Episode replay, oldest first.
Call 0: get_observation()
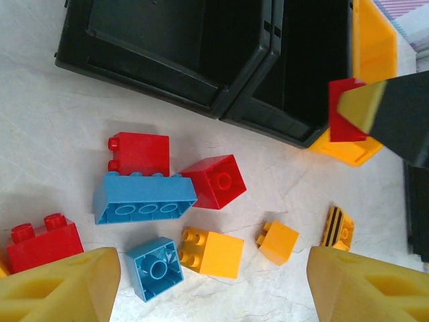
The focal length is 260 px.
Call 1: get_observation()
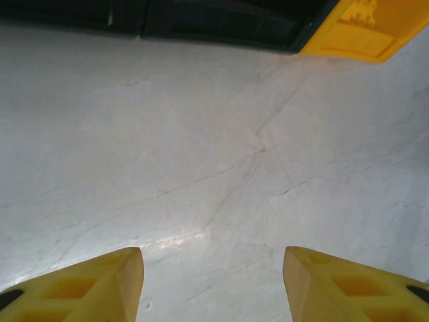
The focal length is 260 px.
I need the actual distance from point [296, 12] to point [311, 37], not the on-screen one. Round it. 0.02 meters
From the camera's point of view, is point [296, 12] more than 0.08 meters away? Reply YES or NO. YES
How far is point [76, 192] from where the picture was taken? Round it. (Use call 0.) 0.18 meters
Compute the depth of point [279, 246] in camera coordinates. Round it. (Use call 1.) 0.27 meters
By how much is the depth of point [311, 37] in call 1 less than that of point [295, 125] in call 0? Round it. 0.08 meters
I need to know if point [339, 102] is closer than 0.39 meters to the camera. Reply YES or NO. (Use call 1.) YES
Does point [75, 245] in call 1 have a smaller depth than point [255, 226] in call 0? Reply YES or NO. YES
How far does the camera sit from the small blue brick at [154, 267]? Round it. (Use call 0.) 0.19 meters
